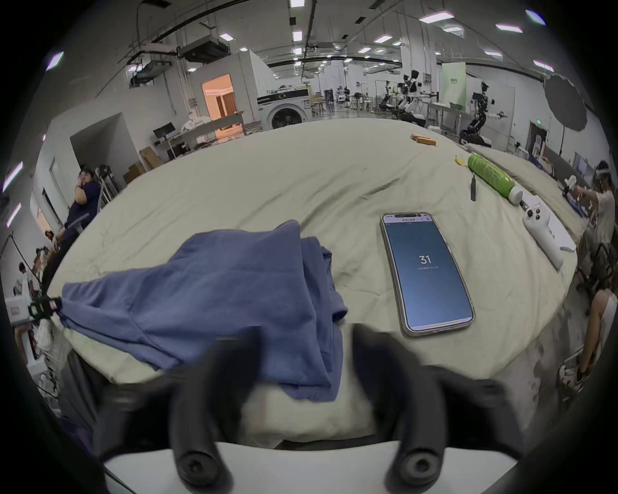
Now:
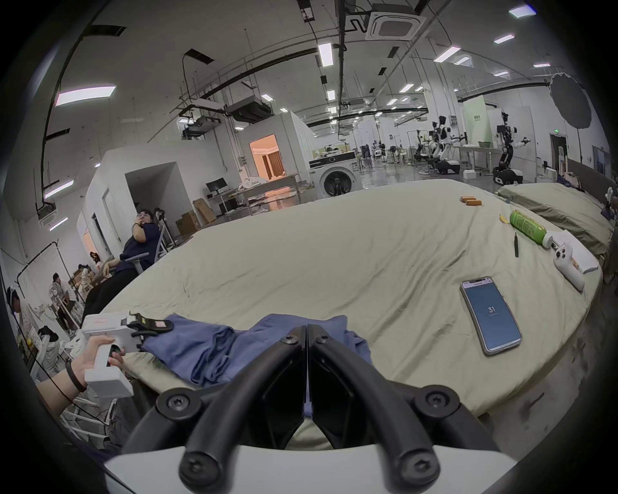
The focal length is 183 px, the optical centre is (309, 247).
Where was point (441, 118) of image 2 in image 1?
[414, 72]
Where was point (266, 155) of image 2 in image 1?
[220, 97]
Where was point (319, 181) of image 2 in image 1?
[266, 118]
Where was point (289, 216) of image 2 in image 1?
[217, 151]
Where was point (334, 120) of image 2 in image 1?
[298, 61]
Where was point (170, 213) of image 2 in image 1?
[116, 167]
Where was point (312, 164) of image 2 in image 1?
[260, 101]
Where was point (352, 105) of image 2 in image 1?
[319, 48]
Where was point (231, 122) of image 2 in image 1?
[183, 64]
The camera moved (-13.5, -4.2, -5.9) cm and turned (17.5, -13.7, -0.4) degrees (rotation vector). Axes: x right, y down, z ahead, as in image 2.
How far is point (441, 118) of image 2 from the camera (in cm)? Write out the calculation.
Match in image 1: (414, 72)
Lens distortion: too large to triangulate
Depth ≈ 302.9 cm
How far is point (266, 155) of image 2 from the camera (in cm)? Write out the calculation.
Match in image 1: (220, 97)
Lens distortion: too large to triangulate
Depth ≈ 682.7 cm
